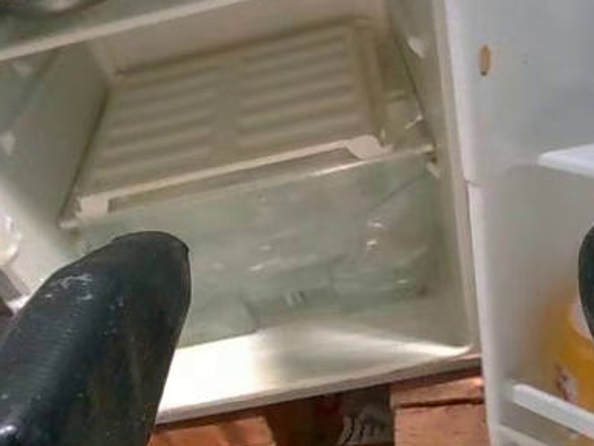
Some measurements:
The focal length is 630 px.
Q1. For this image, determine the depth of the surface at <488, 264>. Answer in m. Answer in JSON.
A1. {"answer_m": 0.39}

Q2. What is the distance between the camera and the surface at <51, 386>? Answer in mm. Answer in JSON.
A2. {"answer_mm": 61}

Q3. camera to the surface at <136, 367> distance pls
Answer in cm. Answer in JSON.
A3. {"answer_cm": 8}

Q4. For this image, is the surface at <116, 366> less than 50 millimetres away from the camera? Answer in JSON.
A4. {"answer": false}

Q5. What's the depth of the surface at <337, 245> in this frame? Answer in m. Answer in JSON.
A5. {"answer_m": 0.69}

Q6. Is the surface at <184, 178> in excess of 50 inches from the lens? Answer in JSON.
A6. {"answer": false}

